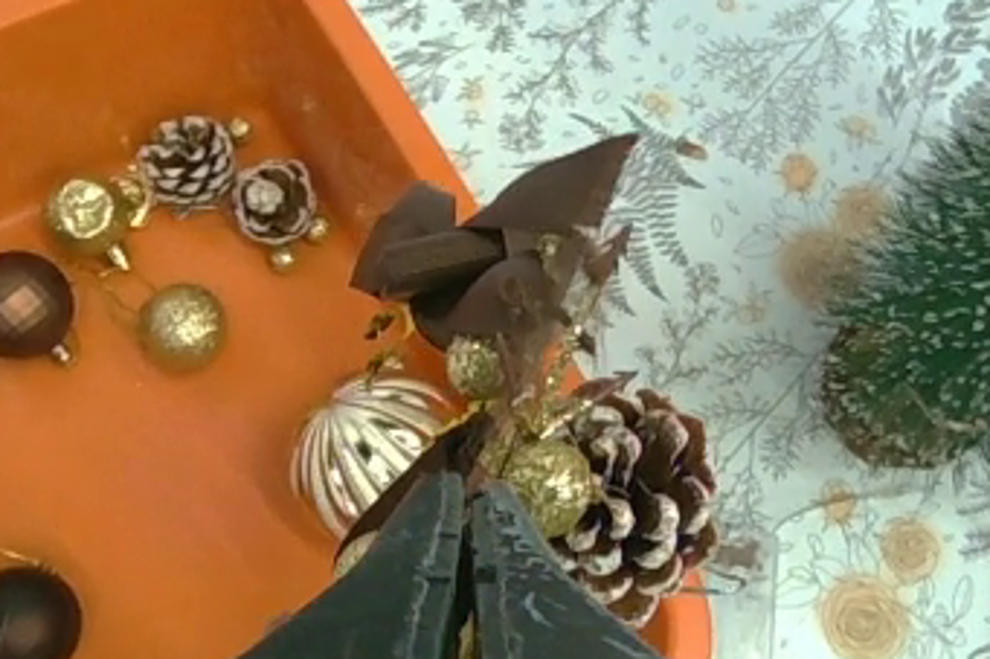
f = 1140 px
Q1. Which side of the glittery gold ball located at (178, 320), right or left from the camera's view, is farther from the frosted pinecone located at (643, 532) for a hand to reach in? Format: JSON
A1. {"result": "left"}

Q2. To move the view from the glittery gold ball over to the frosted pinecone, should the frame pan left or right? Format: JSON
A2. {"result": "right"}

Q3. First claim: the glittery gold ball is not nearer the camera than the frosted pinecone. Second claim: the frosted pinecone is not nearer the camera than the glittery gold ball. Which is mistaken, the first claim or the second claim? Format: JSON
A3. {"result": "the second claim"}

